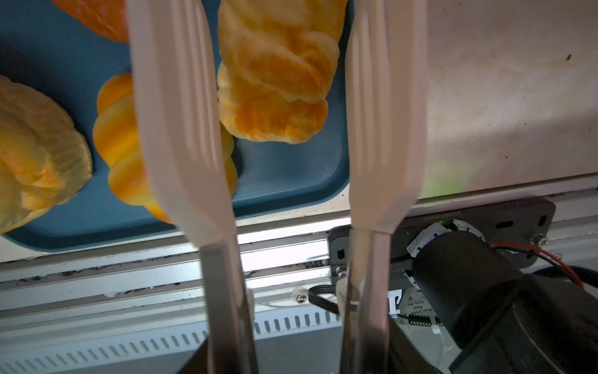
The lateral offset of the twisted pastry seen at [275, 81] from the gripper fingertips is one centimetre to the left.
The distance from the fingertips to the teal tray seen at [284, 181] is nine centimetres.
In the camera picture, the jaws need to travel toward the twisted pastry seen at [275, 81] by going up.
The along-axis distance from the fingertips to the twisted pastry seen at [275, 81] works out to four centimetres.
